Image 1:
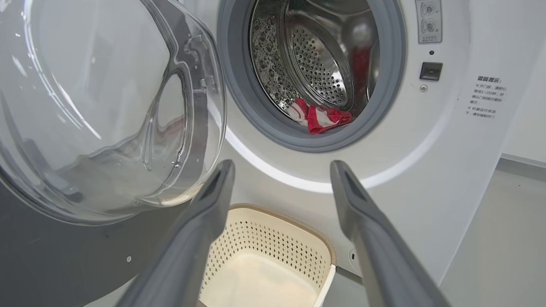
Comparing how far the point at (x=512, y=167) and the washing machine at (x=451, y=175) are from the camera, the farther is the point at (x=512, y=167).
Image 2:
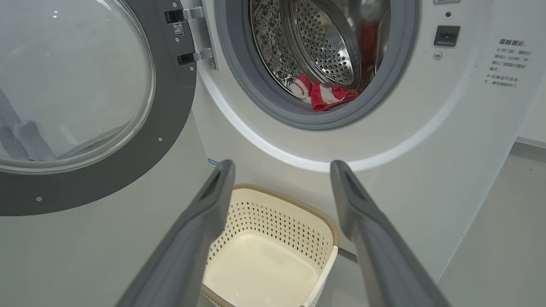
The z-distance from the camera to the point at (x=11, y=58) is 10.2in.
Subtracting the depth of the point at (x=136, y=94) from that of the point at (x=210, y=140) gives 8.0in.
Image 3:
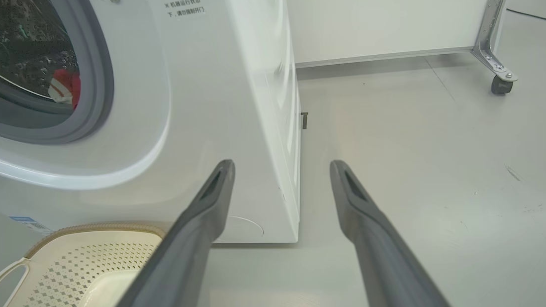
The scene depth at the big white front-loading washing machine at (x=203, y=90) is 8.3in.
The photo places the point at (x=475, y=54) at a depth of 27.6in.
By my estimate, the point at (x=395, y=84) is 29.3in from the camera.
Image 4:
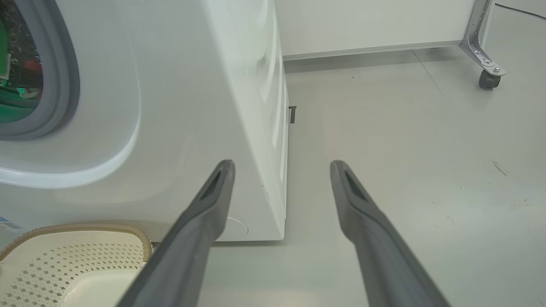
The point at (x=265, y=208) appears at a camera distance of 13.2in.
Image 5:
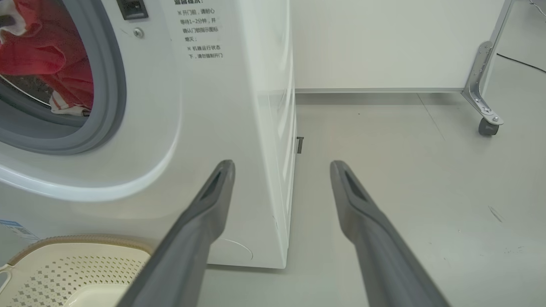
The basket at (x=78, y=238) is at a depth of 14.9in.
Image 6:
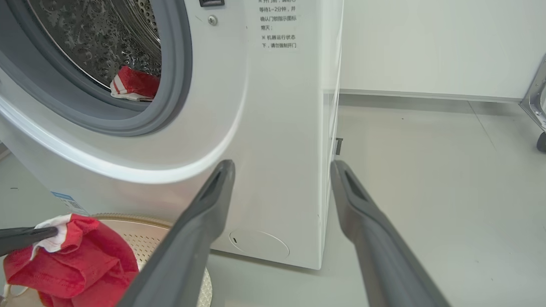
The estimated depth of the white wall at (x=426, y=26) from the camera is 24.1in.
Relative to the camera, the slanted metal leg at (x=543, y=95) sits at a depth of 25.7in.
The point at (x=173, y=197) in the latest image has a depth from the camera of 14.4in.
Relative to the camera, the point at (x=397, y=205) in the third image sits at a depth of 18.8in.
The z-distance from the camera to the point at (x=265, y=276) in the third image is 16.5in.
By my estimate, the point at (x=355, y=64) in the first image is 25.7in from the camera.
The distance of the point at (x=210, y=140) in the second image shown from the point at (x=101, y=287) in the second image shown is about 15.1in.
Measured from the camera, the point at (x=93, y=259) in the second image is 22.1in away.
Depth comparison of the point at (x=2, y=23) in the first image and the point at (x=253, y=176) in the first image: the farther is the point at (x=253, y=176) in the first image.
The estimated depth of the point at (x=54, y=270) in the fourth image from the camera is 16.0in.
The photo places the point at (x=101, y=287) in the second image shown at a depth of 19.9in.
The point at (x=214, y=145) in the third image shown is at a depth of 10.2in.
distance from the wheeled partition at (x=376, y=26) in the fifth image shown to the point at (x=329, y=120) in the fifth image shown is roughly 11.7in
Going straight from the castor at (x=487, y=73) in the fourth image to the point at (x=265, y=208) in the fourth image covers 27.5in.
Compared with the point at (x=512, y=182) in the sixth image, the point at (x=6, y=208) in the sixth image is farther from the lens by 3.8in.
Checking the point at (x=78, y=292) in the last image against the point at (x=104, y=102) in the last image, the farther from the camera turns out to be the point at (x=104, y=102) in the last image.
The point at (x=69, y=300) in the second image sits 19.1in from the camera.
